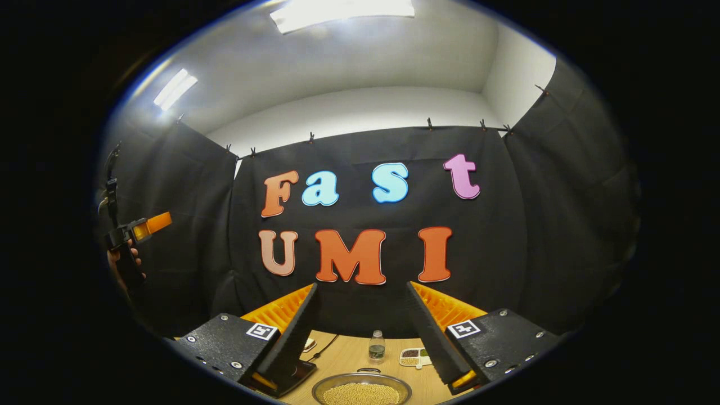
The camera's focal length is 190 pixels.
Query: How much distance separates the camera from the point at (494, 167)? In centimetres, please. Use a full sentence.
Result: The camera is separated from the point at (494, 167) by 71.5 cm.
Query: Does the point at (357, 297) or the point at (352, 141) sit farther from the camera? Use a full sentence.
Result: Of the point at (357, 297) and the point at (352, 141), the more distant from the viewpoint is the point at (352, 141).
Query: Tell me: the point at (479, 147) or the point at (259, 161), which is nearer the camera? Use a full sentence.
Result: Out of the point at (479, 147) and the point at (259, 161), closest to the camera is the point at (479, 147).
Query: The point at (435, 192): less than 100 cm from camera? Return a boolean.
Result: True
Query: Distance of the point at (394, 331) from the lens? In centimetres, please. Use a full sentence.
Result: Relative to the camera, the point at (394, 331) sits at a depth of 65.3 cm.
